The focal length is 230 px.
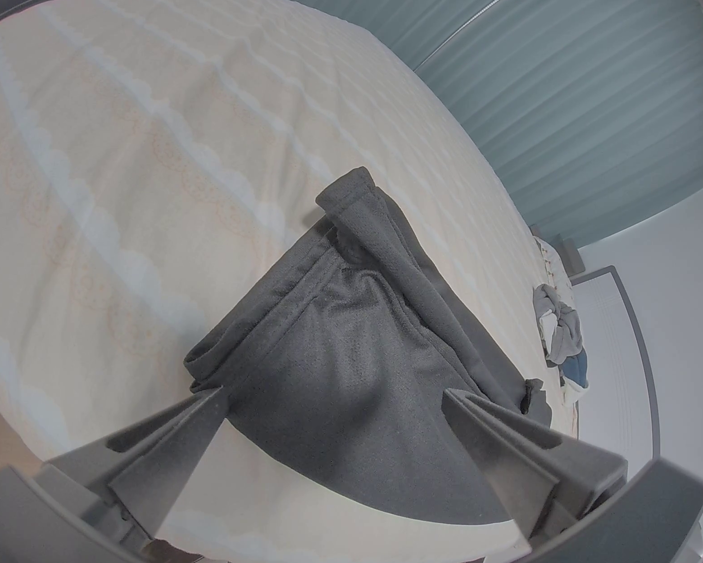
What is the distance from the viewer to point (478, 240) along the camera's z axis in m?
0.379

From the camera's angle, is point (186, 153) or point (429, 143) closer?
point (186, 153)

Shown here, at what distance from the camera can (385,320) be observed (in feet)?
0.522

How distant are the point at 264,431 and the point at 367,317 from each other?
90 millimetres

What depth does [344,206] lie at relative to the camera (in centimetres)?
14.1

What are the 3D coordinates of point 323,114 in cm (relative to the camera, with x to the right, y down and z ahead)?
(-2.6, -17.5, 21.2)

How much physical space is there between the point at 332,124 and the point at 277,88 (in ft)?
0.220

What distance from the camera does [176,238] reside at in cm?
9.4

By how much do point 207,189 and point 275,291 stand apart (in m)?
0.070

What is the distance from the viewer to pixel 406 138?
339 millimetres

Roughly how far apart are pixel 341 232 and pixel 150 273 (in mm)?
110

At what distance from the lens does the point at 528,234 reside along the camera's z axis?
1.051 m

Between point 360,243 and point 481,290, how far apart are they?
0.244 m

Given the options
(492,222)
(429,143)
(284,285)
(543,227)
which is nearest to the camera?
(284,285)

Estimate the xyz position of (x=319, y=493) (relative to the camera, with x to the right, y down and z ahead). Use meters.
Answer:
(-0.014, 0.109, 0.094)

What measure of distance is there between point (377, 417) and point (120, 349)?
13.8 cm

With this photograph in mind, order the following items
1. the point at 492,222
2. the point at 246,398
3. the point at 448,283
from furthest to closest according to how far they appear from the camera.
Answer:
the point at 492,222 > the point at 448,283 > the point at 246,398

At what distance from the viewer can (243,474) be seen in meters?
0.077

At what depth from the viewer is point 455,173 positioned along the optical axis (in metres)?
0.447

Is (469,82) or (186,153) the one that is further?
(469,82)

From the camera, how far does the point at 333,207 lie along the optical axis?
0.456 feet

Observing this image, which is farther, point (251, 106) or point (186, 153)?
point (251, 106)

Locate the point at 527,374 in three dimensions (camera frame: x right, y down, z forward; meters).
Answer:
(0.338, 0.174, 0.371)
